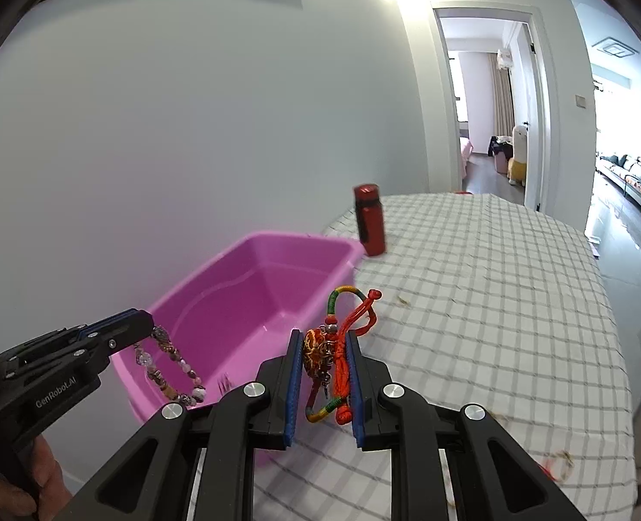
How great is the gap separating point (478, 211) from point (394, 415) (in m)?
0.968

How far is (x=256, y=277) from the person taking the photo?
52.1 cm

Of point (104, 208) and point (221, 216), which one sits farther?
point (221, 216)

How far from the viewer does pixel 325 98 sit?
776 millimetres

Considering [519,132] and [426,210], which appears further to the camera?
[519,132]

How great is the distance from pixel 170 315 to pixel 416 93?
2.043 meters

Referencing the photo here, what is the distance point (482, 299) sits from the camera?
481 mm

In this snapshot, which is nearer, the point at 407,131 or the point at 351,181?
the point at 351,181

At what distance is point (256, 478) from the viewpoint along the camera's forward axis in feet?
0.896

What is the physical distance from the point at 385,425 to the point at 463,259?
652mm

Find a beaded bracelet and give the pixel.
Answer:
(169,368)

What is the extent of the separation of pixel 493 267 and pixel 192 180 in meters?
0.711

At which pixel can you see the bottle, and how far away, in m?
(369, 219), 0.652 m

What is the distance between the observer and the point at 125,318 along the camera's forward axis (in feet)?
0.440

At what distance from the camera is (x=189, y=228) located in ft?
1.601

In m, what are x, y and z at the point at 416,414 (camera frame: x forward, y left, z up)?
(0.061, -0.027, -0.042)

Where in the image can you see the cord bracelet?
[343, 347]

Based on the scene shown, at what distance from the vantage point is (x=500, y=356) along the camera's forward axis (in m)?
0.358

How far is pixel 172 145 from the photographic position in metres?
0.419

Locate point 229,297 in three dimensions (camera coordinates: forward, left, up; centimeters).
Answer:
(47.5, 17.1, -6.8)
